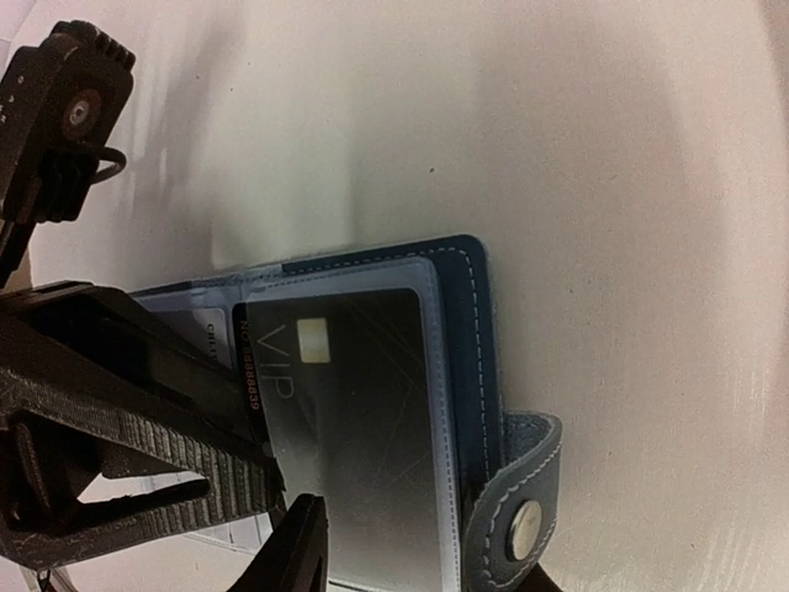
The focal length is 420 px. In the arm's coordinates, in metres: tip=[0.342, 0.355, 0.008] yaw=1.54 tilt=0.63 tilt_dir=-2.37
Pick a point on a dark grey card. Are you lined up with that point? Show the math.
Dark grey card: pixel (358, 432)
Spot straight below the gripper: (388, 508)
Offset right in the picture ≈ -0.008 m
Offset up in the picture ≈ 0.020 m
Picture right, in the arm's axes = (cos(yaw), sin(yaw)) = (cos(1.54), sin(1.54)) = (0.031, 1.000)
Picture up, in the arm's axes = (-sin(yaw), cos(yaw)) = (-1.000, 0.031)
Move = offset right * picture right + offset up * picture up = -0.008 * (0.031, 1.000) + 0.020 * (-1.000, 0.031) = (-0.020, -0.007) m
New position = tip + move = (0.342, 0.355) + (-0.020, -0.007) = (0.322, 0.348) m
Length of the move = sqrt((-0.020)^2 + (-0.007)^2) = 0.021 m
Lined up (within 0.02 m)? 0.021 >= 0.02, so no
